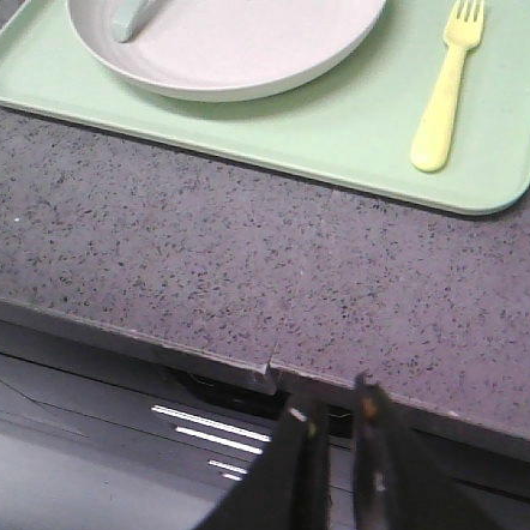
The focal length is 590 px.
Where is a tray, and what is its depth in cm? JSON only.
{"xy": [343, 128], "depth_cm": 37.8}
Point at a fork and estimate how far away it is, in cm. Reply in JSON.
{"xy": [431, 146], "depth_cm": 36.0}
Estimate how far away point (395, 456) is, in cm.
9.0
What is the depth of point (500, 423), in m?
0.28
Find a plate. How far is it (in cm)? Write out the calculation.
Pixel: (204, 50)
Endpoints: (89, 50), (351, 50)
Span in pixels = 351 - 89 = 262 px
Physical span ~ 16.9 cm
Distance from the camera = focal length * physical span / span in pixels = 590 * 16.9 / 262 = 38.1 cm
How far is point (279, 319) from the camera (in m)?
0.32
